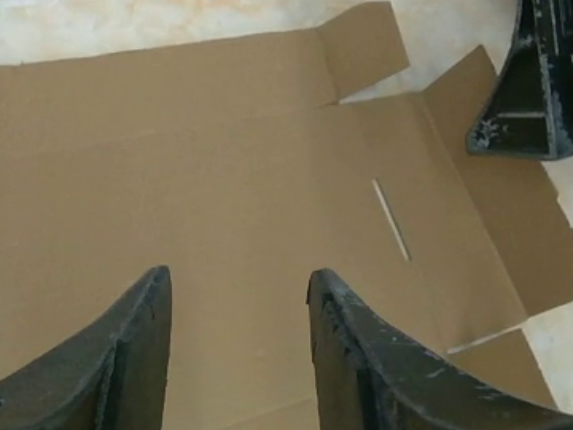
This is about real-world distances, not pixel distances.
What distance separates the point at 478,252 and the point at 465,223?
0.021 m

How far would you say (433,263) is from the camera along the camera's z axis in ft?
1.358

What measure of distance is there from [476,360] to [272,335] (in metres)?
0.131

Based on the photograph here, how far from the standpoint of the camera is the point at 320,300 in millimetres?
131

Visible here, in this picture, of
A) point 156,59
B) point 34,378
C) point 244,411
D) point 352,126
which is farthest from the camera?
point 352,126

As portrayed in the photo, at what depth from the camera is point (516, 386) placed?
0.388 m

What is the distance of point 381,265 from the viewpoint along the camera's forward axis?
401 millimetres

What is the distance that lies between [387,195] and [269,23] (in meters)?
0.151

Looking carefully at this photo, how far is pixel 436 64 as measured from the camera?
484 millimetres

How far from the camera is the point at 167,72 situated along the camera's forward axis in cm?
40.6

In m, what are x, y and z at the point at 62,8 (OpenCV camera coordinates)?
(-0.148, -0.137, 0.400)

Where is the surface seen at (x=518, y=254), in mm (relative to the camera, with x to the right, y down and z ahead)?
(151, 25, 416)

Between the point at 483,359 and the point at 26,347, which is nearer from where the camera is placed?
the point at 26,347

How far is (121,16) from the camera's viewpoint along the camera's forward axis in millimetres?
411

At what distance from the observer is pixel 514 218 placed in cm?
41.3

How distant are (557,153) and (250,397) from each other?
206mm

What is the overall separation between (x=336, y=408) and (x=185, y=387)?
239 millimetres

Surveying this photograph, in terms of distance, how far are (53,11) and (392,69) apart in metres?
0.226

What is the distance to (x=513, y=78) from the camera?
35.0 cm

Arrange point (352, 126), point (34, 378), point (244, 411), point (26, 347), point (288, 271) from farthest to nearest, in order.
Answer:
point (352, 126), point (288, 271), point (244, 411), point (26, 347), point (34, 378)

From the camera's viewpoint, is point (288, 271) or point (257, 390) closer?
point (257, 390)

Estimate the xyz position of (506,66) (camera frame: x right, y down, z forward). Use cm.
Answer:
(12.0, -8.2, 34.6)

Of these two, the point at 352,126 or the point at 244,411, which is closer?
the point at 244,411
